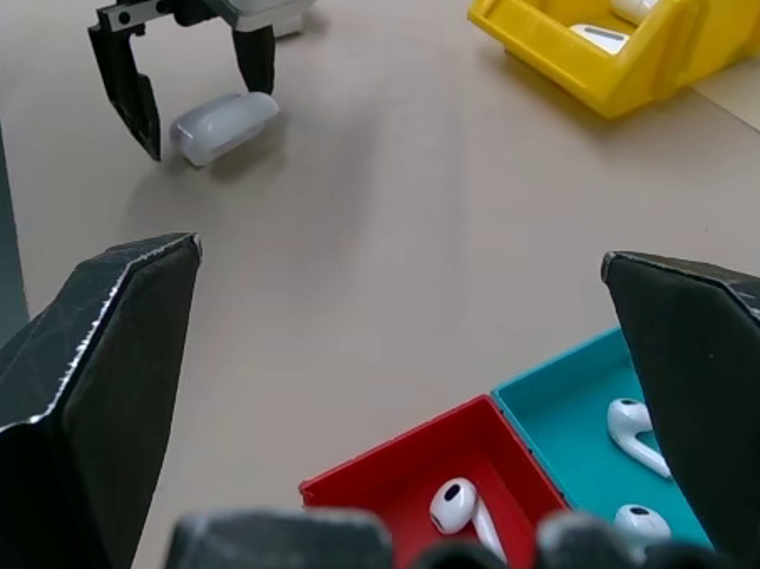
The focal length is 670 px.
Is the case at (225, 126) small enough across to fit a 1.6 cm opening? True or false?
False.
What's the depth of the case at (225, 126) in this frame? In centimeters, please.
36.6 cm.
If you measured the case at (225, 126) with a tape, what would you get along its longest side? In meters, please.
0.060 m.
